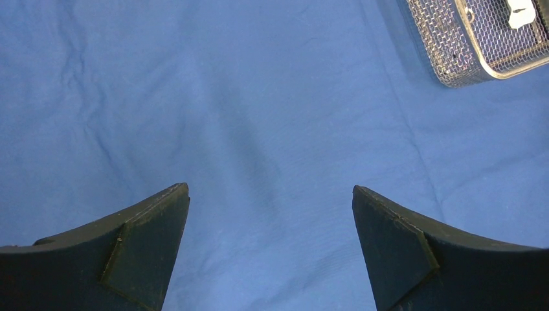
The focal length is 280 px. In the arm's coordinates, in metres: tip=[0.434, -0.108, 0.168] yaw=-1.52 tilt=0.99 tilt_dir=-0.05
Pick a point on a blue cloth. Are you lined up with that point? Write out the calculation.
Blue cloth: pixel (271, 102)
Spot straight below the gripper: (249, 190)
Error right in the picture: about 0.022 m
Error up in the picture: about 0.093 m
Picture right, in the arm's axes = (cos(yaw), sin(yaw)) = (cos(-1.52), sin(-1.52)) = (0.051, -0.999)
Picture up, in the arm's axes = (-sin(yaw), cos(yaw)) = (0.999, 0.051)
Move = error right * picture right + error up * picture up = 0.022 * (0.051, -0.999) + 0.093 * (0.999, 0.051) = (0.094, -0.017) m
Target = tip + move = (0.434, -0.108) + (0.094, -0.017) = (0.528, -0.125) m
Distance to move = sqrt(0.094^2 + (-0.017)^2) = 0.096 m
Lined up (within 0.02 m)? 0.096 >= 0.02, so no
